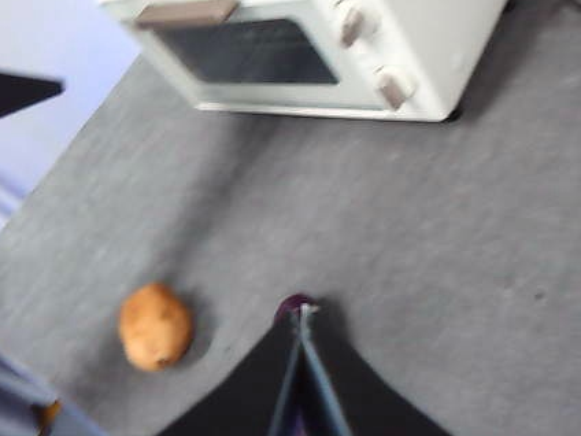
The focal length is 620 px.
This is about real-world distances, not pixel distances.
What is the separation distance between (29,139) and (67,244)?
0.808m

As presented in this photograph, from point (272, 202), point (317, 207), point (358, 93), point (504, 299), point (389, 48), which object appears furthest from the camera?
point (272, 202)

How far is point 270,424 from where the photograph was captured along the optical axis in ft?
0.280

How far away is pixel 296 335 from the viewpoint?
0.116 m

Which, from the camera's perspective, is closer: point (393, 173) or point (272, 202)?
point (393, 173)

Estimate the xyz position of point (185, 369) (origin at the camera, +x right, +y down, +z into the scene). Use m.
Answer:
(-0.097, 0.140, 0.579)

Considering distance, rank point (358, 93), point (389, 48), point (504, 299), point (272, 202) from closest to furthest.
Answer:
point (504, 299)
point (389, 48)
point (358, 93)
point (272, 202)

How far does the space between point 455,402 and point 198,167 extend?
437mm

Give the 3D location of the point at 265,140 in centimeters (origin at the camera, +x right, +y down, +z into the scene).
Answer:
(-2.9, -9.0, 71.1)

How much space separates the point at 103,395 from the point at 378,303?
0.977 feet

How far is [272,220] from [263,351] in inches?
20.56

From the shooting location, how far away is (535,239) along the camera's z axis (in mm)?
462

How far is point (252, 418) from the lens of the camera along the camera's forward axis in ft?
0.283

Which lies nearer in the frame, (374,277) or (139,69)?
(374,277)

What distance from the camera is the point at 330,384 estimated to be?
9.7cm

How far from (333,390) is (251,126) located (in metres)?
0.660

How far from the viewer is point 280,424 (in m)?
0.094

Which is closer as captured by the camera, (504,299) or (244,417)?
(244,417)

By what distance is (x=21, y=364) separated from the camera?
0.714 metres

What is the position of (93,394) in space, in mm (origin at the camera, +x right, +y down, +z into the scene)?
(-194, 174, 624)

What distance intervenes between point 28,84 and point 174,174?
0.927 feet

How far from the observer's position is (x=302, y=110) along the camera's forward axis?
25.67 inches

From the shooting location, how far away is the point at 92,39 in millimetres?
1488
